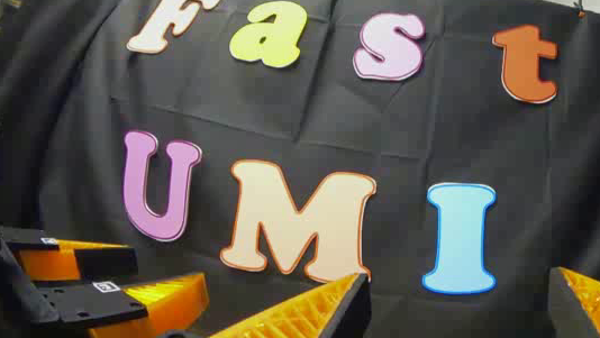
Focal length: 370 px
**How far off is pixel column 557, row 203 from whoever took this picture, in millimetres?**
It's 694 millimetres away.

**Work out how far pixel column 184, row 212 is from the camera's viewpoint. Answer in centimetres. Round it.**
The camera is 89 centimetres from pixel column 184, row 212.

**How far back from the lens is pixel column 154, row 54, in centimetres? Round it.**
Roughly 105 centimetres from the viewpoint.

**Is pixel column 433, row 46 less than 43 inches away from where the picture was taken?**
Yes.

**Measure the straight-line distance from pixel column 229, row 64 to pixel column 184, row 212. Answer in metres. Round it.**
My estimate is 0.46 metres.

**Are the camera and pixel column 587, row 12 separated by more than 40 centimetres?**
Yes.

